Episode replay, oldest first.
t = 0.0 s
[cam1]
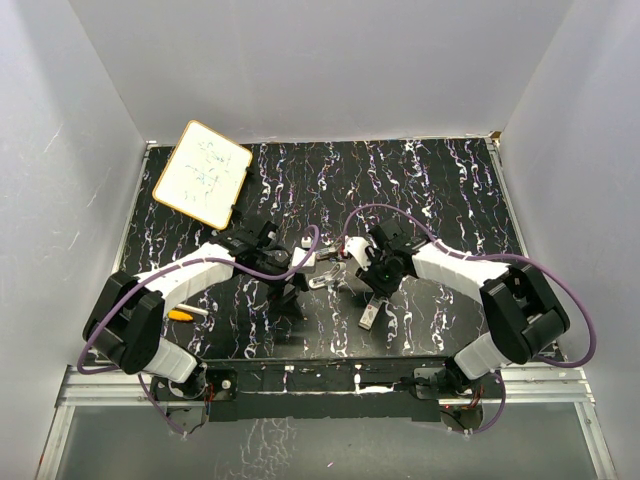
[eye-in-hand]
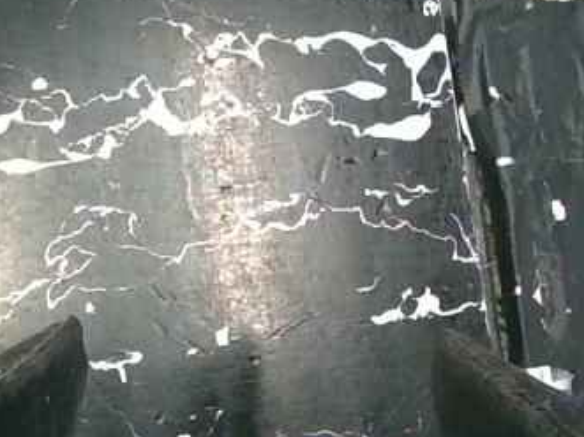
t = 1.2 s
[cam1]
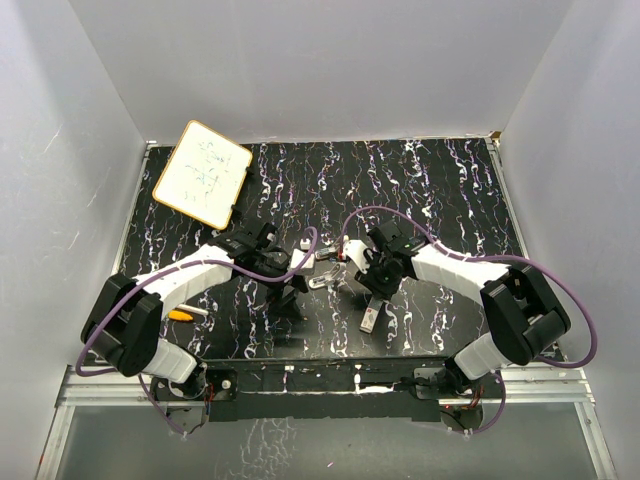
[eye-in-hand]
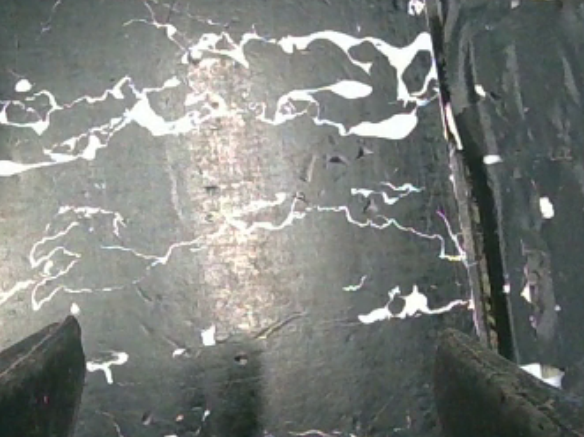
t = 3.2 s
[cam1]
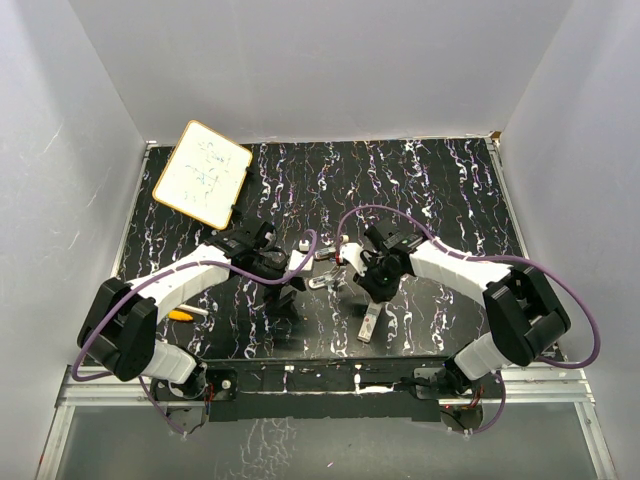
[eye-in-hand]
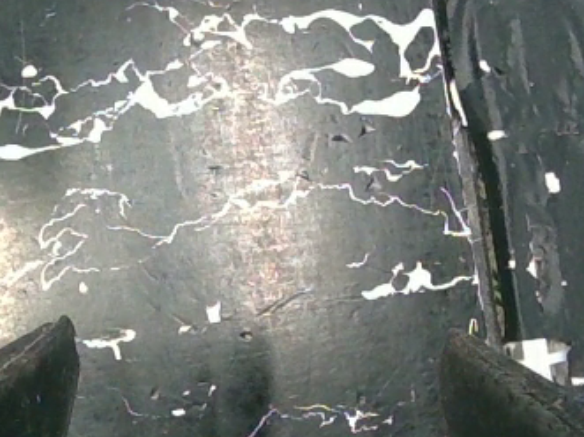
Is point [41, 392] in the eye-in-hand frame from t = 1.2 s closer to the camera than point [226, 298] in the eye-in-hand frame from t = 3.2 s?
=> Yes
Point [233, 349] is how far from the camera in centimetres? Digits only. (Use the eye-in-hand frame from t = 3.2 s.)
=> 22.8
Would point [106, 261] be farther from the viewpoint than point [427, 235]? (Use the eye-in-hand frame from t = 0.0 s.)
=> No
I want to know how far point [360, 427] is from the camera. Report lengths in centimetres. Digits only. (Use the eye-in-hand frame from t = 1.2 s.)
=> 23.2
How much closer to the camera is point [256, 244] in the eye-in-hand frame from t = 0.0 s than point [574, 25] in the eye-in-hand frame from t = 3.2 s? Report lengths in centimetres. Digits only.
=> 5.0
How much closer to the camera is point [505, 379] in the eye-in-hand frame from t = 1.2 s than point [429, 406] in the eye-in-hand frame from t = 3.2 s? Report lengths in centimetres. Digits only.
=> 13.1
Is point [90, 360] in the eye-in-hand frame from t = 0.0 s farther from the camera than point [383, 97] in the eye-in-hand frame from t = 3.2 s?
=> No
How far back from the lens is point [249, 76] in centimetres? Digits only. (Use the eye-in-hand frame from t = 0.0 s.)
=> 23.8
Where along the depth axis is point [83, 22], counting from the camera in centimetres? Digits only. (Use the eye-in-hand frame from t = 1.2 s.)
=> 22.6
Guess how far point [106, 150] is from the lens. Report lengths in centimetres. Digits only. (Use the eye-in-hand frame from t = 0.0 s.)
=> 22.0
